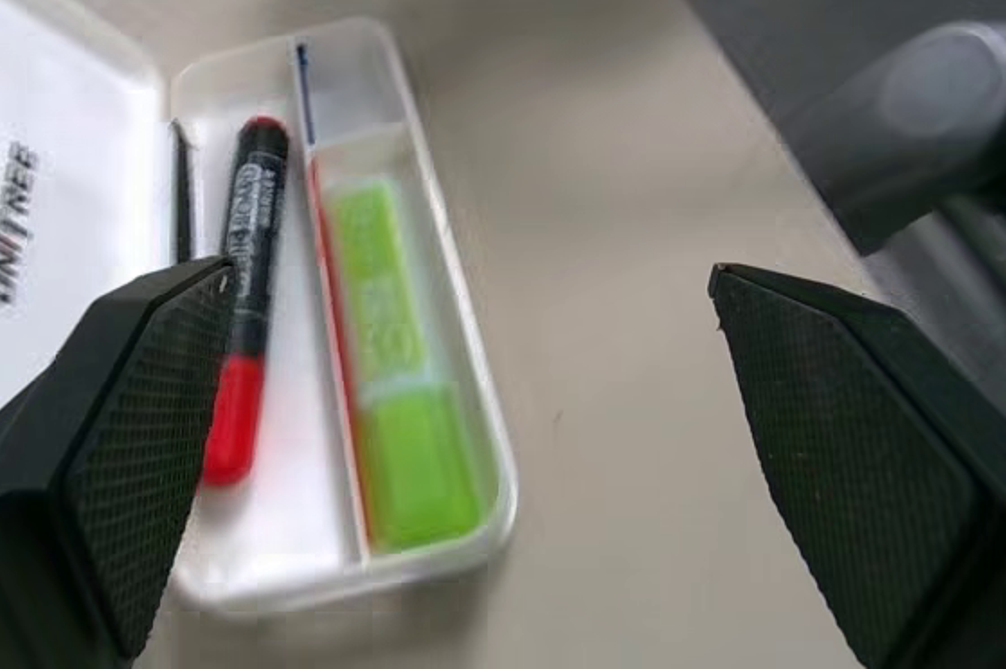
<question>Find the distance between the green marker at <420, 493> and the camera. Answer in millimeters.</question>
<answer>181</answer>
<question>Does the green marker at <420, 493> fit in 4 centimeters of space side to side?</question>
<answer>Yep.</answer>
